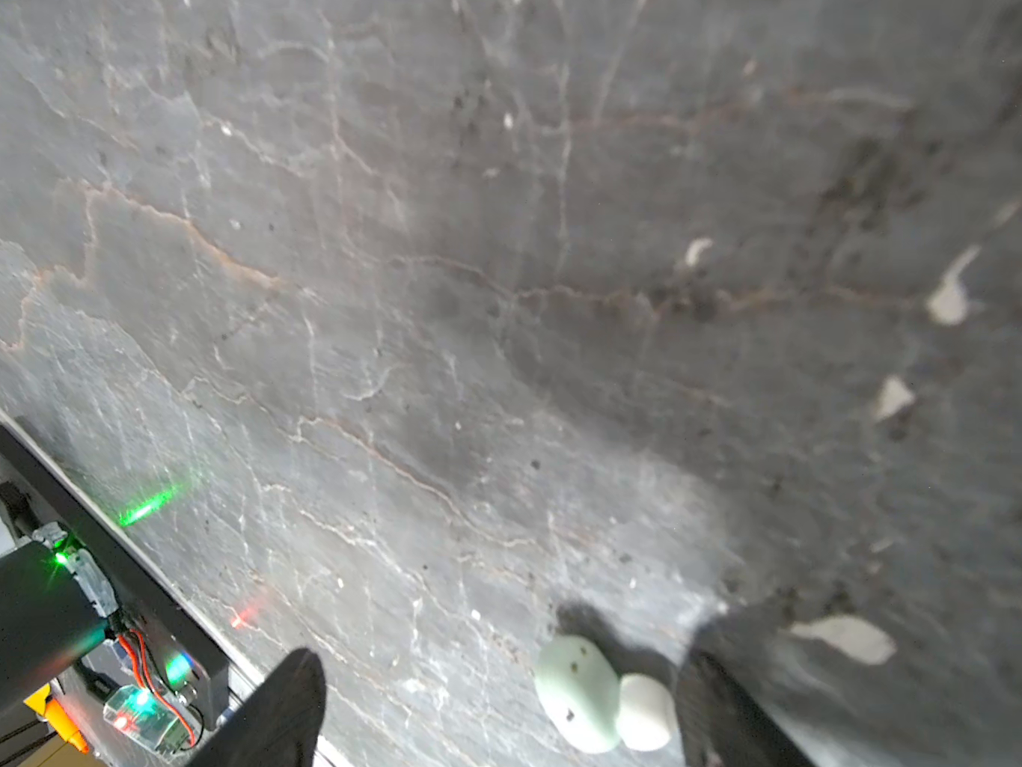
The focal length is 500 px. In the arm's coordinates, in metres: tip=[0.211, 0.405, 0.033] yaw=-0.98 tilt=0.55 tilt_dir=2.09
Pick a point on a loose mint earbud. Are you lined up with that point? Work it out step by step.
Loose mint earbud: pixel (578, 692)
Going straight down, the gripper lands at: (547, 596)
Offset right in the image ≈ 0.014 m
Offset up in the image ≈ -0.007 m
Image right, in the arm's axes = (cos(yaw), sin(yaw)) = (cos(-0.98), sin(-0.98)) = (0.557, -0.830)
Image up, in the arm's axes = (-sin(yaw), cos(yaw)) = (0.830, 0.557)
Move = offset right × image right + offset up × image up = 0.014 × (0.557, -0.830) + (-0.007) × (0.830, 0.557) = (0.002, -0.016) m
Goal = tip + move = (0.211, 0.405) + (0.002, -0.016) = (0.213, 0.389) m
Length of the move = √(0.002² + (-0.016)²) = 0.016 m
Lined up (within 0.02 m)? 0.016 < 0.02, so yes
